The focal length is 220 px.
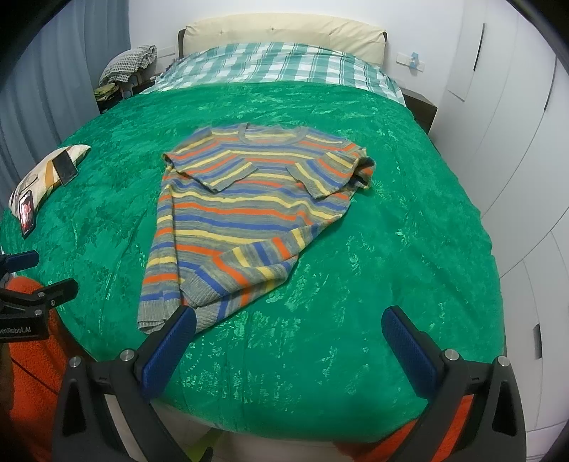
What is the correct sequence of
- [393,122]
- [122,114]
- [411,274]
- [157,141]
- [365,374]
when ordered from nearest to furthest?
[365,374] < [411,274] < [157,141] < [393,122] < [122,114]

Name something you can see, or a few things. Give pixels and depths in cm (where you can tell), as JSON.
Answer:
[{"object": "bedspread", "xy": [392, 249], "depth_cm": 31.6}, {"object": "green-and-white checked sheet", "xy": [277, 68], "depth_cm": 103.3}, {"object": "striped sweater", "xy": [245, 212], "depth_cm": 34.2}, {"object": "small patterned pillow", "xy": [46, 170]}]

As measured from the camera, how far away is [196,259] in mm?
289

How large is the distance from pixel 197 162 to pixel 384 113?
0.707 meters

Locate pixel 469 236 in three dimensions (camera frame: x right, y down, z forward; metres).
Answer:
(0.376, -0.011, 0.334)

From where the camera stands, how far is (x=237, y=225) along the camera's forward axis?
0.326 metres

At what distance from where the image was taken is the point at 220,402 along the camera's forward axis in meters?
0.193

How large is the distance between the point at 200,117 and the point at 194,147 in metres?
0.240

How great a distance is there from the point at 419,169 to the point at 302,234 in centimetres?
36.8

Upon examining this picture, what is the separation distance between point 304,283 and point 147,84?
235.8 centimetres

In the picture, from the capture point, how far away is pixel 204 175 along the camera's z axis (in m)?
0.394

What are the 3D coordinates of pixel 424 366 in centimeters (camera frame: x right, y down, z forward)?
(5.6, 5.1, 6.5)

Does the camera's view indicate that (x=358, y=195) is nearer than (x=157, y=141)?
Yes

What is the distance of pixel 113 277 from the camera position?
0.265 metres

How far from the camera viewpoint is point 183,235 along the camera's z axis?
0.311 metres

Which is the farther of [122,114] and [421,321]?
[122,114]

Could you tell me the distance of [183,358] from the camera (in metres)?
0.218

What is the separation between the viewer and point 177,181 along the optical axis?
383mm
